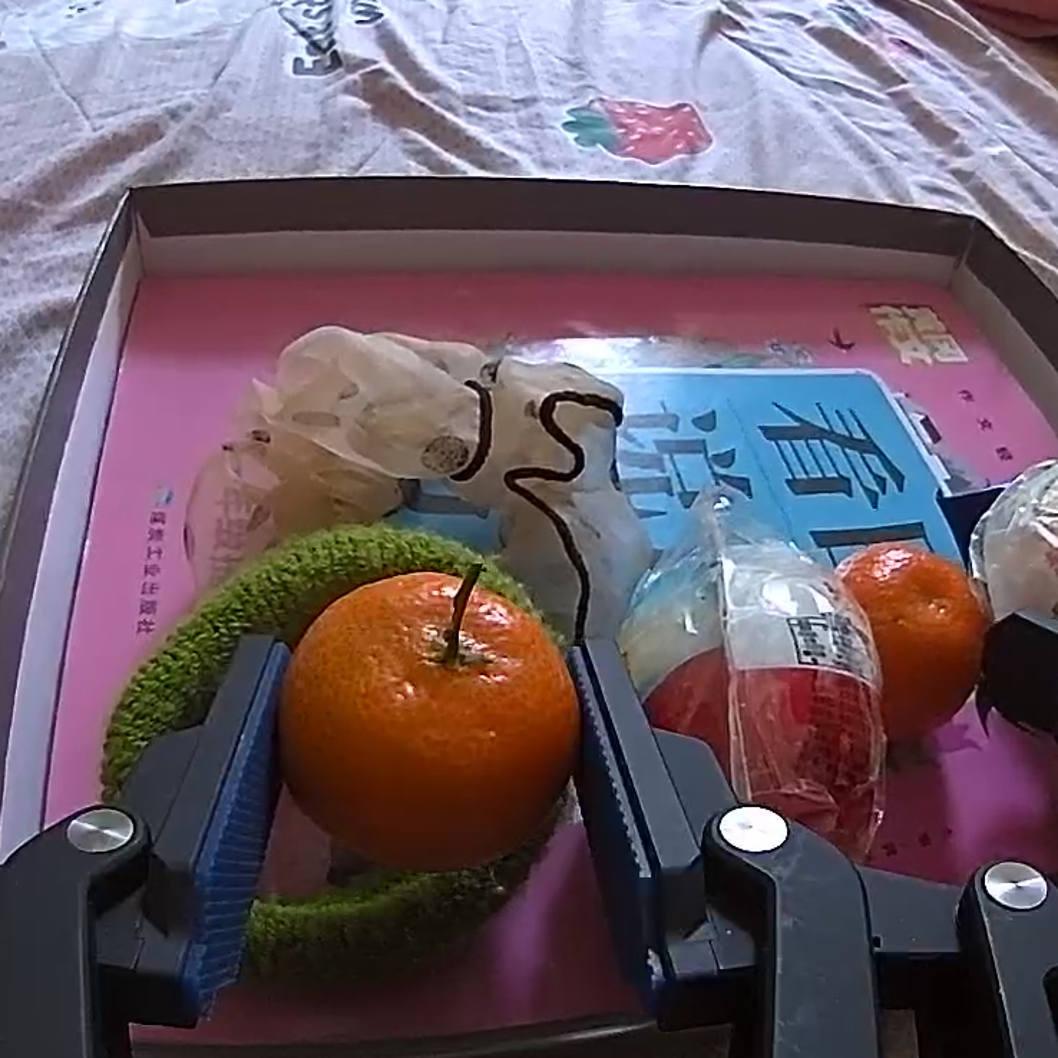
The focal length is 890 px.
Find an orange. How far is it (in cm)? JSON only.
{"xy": [422, 760], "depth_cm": 9.3}
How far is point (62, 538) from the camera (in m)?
0.176
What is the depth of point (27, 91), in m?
0.336
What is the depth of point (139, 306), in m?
0.246
